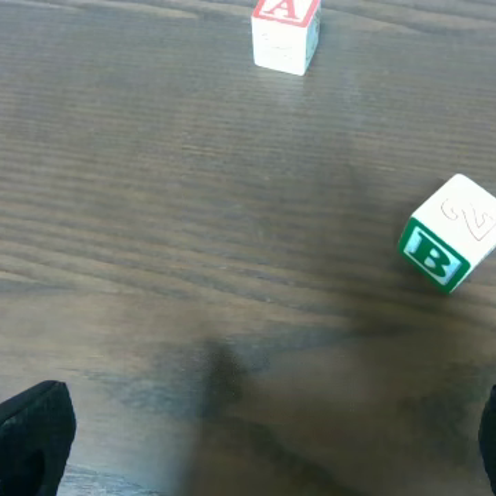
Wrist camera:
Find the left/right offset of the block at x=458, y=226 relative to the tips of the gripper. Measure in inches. 2.8 inches right
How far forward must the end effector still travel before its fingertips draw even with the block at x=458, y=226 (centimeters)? 8.7 centimeters
